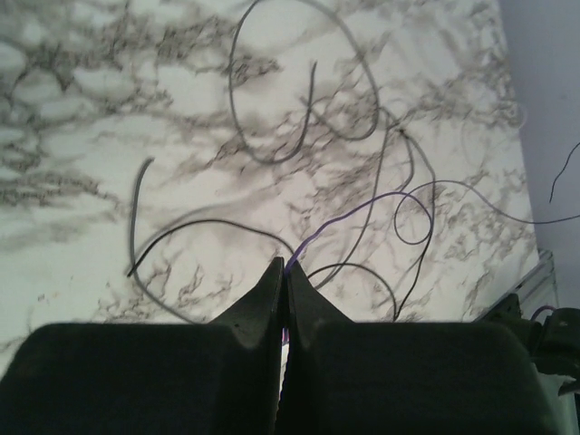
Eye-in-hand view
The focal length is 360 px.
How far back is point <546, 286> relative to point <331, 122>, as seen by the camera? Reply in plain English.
The extra depth of point <546, 286> over point <331, 122> is 36.0 centimetres.
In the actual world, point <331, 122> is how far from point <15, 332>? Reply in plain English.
Point <331, 122> and point <15, 332> are 32.3 centimetres apart.
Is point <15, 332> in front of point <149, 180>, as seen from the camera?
Yep.
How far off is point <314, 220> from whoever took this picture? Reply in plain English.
Judging by eye, point <314, 220> is 36.5 centimetres from the camera.
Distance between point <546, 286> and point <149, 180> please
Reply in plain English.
Measured point to point, point <546, 286> and point <149, 180> are 82.6 centimetres apart.
